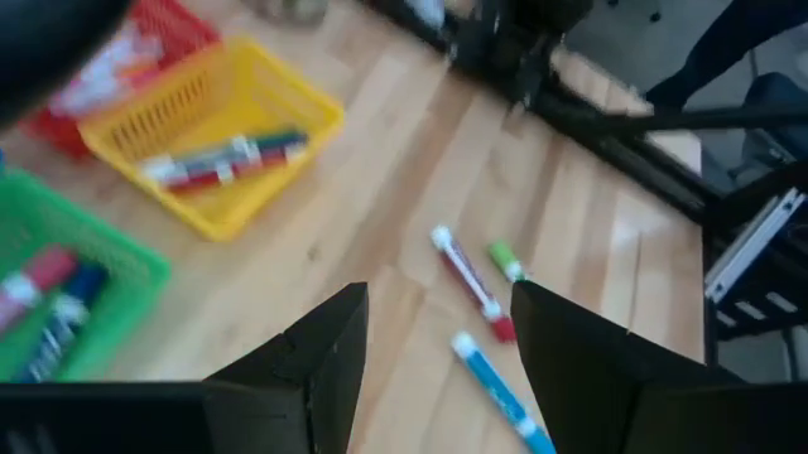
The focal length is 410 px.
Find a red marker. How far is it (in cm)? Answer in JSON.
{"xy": [48, 269], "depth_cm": 25.5}
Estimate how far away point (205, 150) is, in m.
0.332
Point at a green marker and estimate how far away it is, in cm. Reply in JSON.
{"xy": [500, 252], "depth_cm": 39.8}
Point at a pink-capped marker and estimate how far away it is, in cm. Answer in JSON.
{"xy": [500, 323], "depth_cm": 36.2}
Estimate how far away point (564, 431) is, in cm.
8.0
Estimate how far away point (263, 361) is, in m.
0.063
